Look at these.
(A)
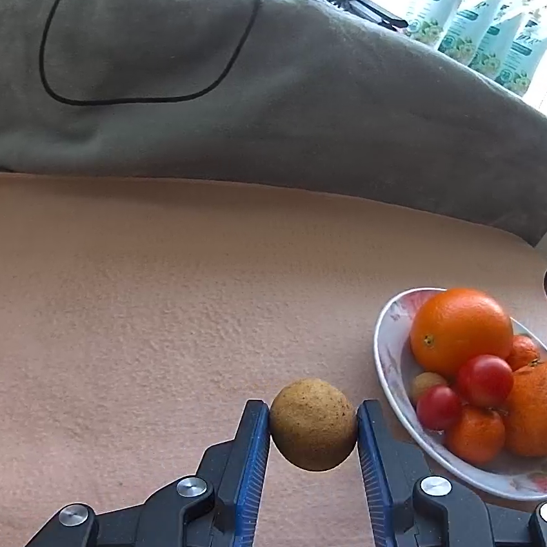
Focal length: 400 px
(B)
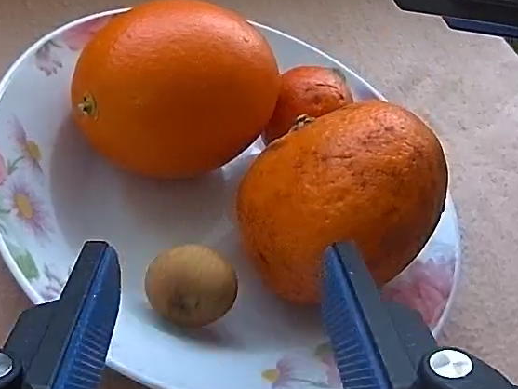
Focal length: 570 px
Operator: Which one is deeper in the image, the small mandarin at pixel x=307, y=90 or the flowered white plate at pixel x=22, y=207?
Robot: the small mandarin
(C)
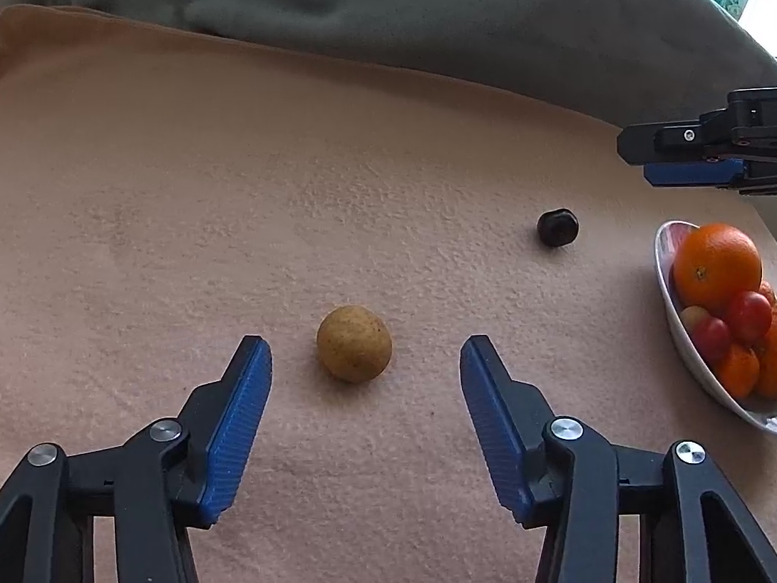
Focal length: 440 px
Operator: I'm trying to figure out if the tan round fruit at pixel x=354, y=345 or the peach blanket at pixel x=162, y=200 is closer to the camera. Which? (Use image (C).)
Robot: the tan round fruit
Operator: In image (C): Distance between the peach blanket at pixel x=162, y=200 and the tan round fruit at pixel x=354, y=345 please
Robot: 11.6 centimetres
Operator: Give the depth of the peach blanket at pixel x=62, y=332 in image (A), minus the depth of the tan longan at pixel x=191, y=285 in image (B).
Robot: 4.1 centimetres
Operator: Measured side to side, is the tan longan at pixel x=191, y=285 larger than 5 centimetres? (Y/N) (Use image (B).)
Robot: N
